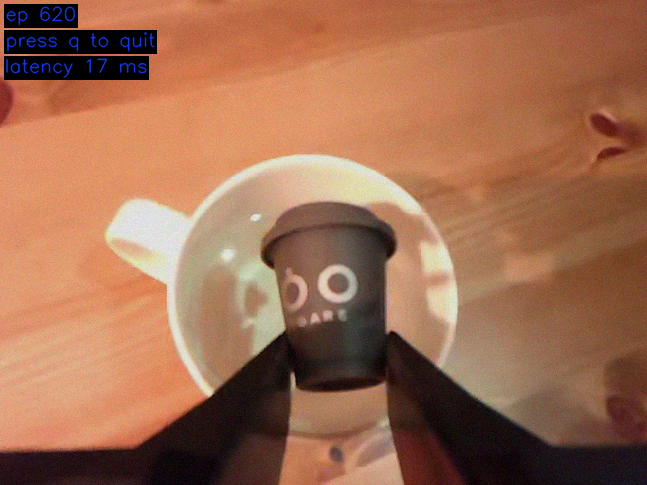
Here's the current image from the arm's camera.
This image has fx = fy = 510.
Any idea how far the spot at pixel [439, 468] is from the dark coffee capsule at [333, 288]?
47 millimetres
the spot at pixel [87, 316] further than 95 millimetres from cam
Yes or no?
Yes
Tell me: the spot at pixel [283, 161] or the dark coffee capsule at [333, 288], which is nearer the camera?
The dark coffee capsule at [333, 288]
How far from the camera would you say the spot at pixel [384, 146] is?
255 millimetres
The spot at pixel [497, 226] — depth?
251 millimetres
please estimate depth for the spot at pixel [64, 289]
209 millimetres
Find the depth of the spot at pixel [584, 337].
240 millimetres
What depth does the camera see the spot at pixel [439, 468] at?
82 millimetres
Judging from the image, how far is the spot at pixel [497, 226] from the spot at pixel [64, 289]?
197 millimetres
